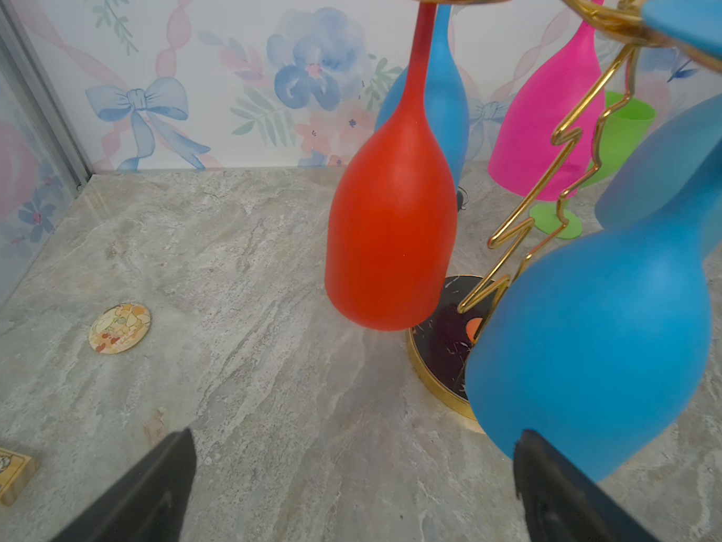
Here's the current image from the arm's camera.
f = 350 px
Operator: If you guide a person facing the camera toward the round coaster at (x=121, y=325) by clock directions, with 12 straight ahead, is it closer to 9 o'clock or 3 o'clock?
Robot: 3 o'clock
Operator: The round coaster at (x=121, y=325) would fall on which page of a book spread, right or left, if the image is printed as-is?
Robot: left
